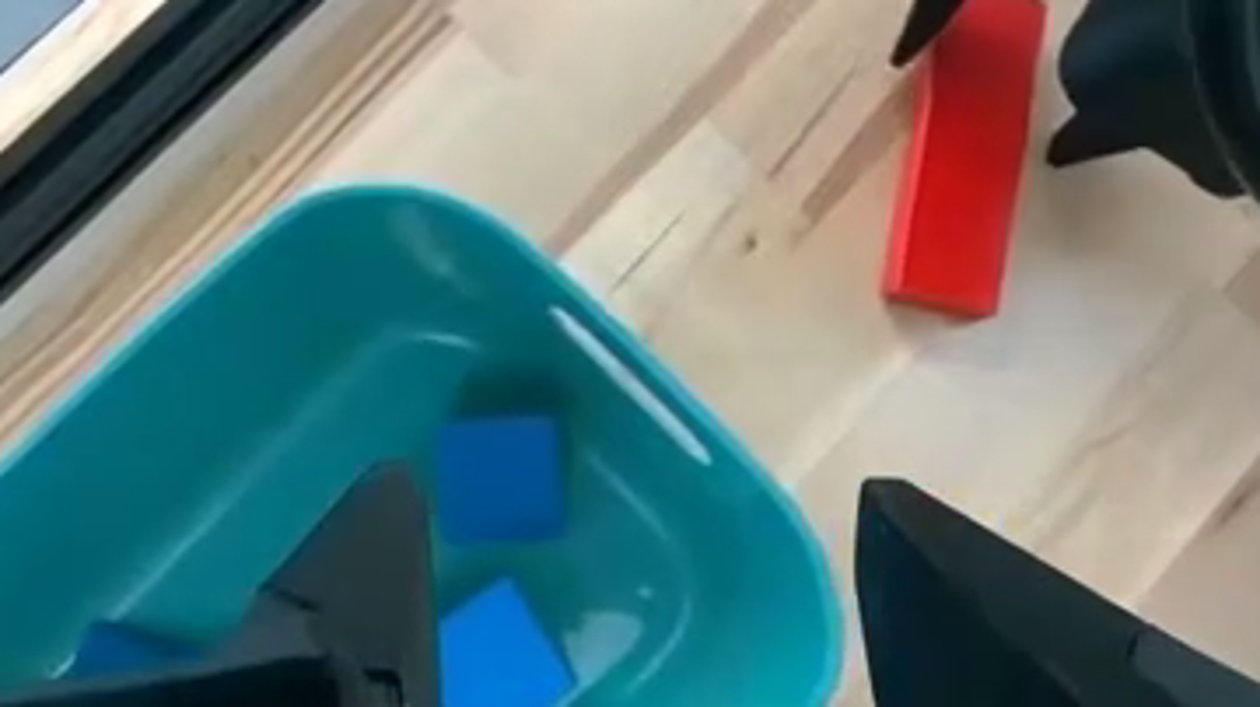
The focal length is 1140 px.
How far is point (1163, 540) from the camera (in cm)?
31.3
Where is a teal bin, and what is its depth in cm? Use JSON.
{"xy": [379, 323], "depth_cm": 29.0}
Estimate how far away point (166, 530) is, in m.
0.283
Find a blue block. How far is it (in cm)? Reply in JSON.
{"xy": [505, 677], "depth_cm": 26.1}
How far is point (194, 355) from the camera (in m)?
0.238
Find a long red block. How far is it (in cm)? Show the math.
Position in the image: (957, 187)
Edges: (910, 140), (1024, 160)
Span in the image = √((1024 - 910)² + (160 - 140)²) = 116 px
True span ≈ 3.2 cm
Depth = focal length × true span / span in the image = 1140 × 3.2 / 116 = 31.4 cm
